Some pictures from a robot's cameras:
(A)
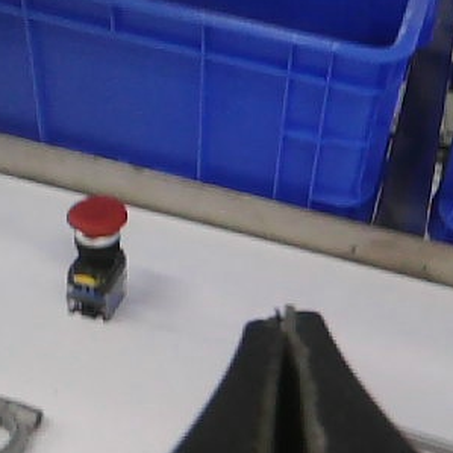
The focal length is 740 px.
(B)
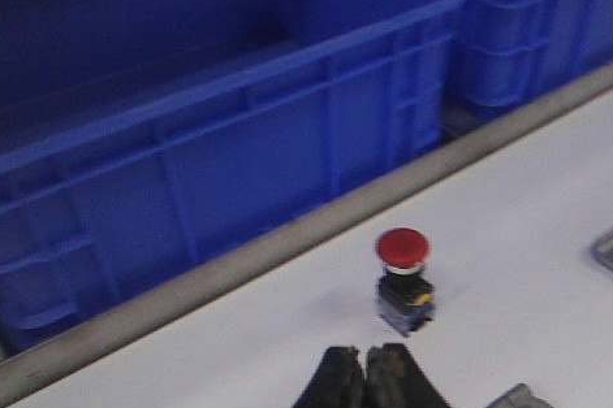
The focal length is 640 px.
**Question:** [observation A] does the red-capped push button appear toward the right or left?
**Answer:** left

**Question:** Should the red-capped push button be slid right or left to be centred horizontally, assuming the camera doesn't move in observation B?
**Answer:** left

